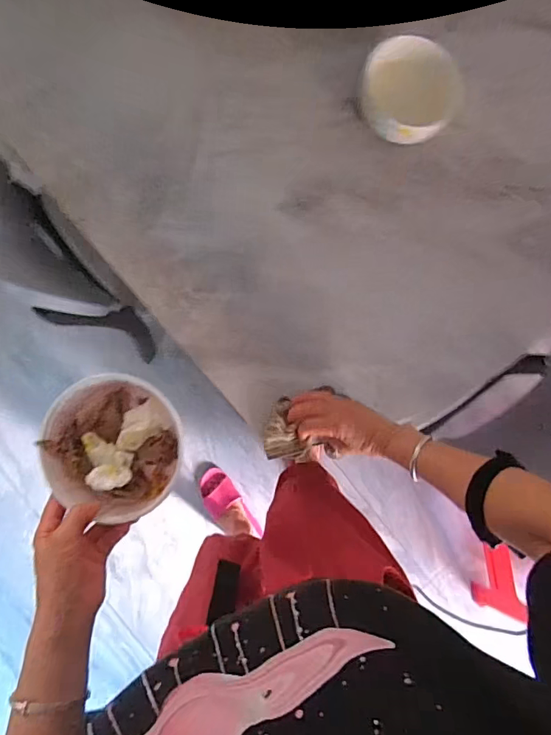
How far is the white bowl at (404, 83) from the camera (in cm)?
63.7
